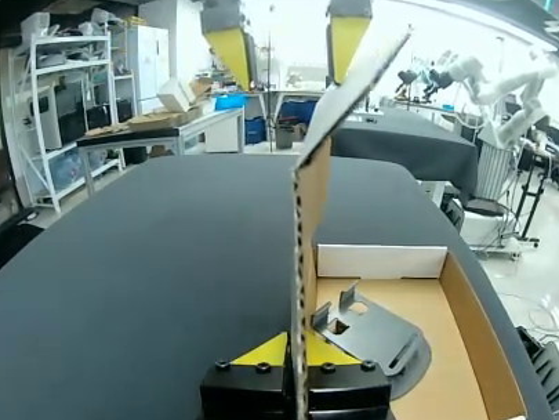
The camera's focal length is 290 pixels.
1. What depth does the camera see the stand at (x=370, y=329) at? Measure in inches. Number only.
8.5
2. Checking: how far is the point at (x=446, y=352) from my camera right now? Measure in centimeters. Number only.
20.1
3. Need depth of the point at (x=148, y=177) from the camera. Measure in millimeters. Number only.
619
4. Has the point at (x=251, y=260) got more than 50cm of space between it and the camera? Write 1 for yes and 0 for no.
0
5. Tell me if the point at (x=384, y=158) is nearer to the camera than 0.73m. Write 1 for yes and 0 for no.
0
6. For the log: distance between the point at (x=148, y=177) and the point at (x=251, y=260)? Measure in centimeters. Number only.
41.3
